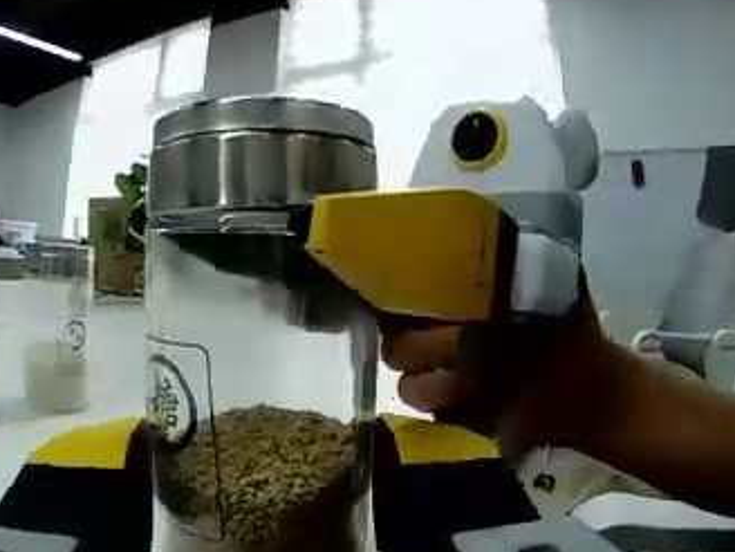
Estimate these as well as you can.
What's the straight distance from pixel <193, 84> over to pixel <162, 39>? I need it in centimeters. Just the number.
67.1
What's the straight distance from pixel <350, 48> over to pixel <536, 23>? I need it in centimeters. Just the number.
113.7
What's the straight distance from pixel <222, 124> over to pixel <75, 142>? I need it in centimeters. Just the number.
464.8
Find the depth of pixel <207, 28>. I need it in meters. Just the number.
3.072
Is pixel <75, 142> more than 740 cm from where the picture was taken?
no
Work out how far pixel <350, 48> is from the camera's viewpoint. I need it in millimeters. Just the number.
2617
